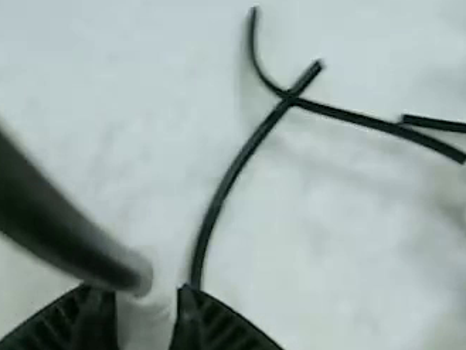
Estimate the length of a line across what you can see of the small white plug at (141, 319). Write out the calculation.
Physical span ≈ 1.1 cm
Edge pixels: (116, 317), (174, 322)
Span in the image = √((174 - 116)² + (322 - 317)²) = 58 px
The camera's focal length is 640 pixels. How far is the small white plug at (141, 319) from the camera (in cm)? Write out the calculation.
Distance from the camera = focal length × physical span / span in the image = 640 × 1.1 / 58 = 12.1 cm
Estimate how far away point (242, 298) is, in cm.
21.2
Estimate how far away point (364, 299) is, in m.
0.20
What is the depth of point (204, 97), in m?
0.27
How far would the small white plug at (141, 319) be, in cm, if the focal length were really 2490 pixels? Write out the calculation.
Distance from the camera = focal length × physical span / span in the image = 2490 × 1.1 / 58 = 47.2 cm
